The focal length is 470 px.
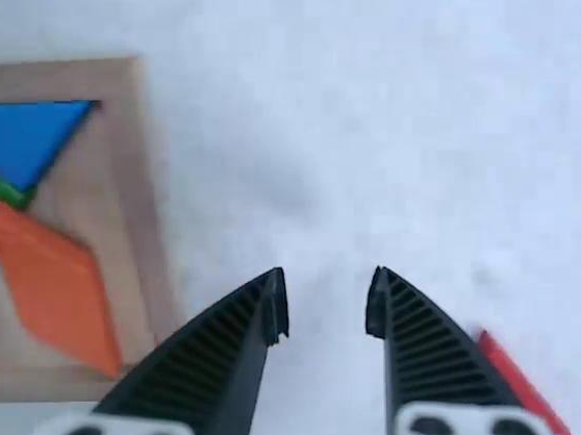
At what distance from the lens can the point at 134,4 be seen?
0.401ft

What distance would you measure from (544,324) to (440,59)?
9.8cm

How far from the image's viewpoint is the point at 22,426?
20.7cm

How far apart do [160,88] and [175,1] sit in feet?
0.076

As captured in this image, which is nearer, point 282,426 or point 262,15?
point 262,15

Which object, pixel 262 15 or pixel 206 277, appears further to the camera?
pixel 206 277

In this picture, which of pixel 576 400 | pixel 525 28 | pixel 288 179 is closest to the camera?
pixel 525 28

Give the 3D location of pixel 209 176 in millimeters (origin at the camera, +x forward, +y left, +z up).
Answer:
(143, 24, 12)

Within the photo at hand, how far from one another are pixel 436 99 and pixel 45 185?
0.118m

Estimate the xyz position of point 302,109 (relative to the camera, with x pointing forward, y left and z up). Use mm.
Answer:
(131, -3, 30)

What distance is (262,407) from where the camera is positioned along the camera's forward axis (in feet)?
0.620

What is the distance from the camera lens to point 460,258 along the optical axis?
14.8 centimetres

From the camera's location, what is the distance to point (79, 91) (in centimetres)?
13.4

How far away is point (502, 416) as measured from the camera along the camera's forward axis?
75mm

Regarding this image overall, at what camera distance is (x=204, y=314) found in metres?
0.107

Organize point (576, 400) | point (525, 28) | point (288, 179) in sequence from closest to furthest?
point (525, 28), point (288, 179), point (576, 400)

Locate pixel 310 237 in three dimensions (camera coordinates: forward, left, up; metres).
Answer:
(0.150, -0.007, -0.007)

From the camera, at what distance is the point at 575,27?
115 mm

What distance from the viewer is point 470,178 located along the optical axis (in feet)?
0.445

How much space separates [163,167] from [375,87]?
0.066 metres

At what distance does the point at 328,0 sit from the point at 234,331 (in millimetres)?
84
